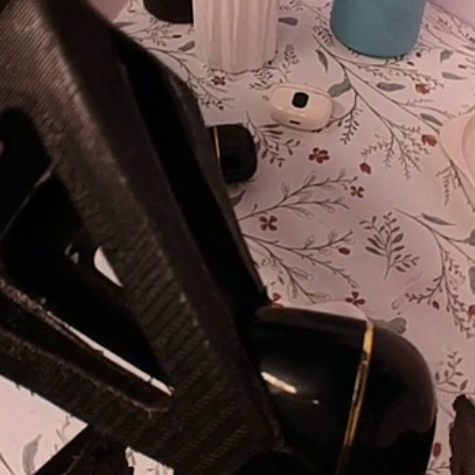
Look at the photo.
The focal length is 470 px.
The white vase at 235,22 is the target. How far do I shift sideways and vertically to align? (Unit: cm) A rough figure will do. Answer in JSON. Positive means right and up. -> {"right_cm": -4, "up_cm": 6}
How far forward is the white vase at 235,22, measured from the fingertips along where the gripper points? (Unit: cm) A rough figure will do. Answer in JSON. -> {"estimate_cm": 36}
